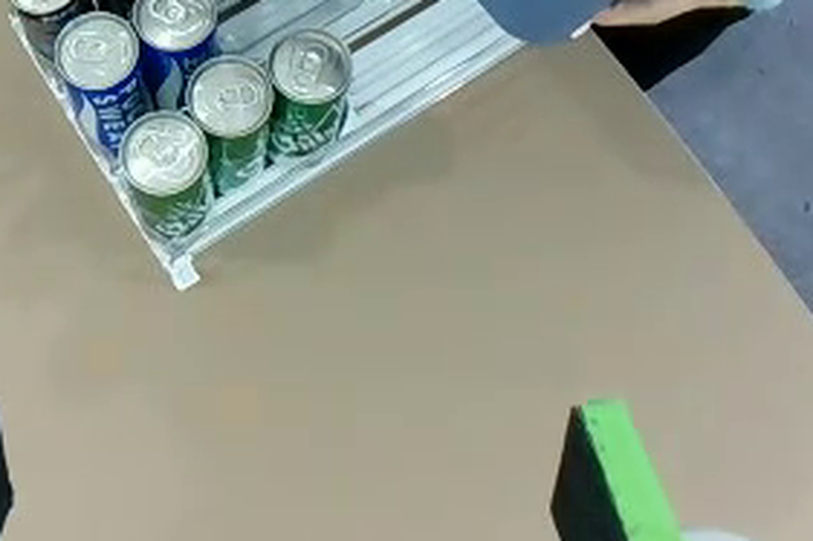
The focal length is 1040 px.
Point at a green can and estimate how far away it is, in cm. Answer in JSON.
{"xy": [163, 148], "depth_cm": 60.7}
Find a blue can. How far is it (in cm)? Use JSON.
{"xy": [99, 47], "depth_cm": 62.7}
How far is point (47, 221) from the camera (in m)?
0.737
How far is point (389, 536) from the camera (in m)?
0.663
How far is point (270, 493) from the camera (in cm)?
67.3
